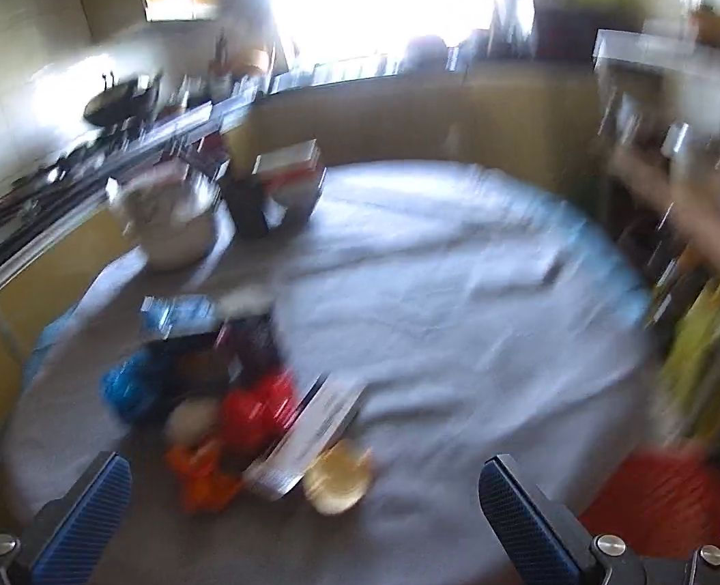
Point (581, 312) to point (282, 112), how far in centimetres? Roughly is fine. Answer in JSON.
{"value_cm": 155}
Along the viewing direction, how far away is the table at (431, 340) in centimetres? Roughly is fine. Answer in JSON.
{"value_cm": 43}
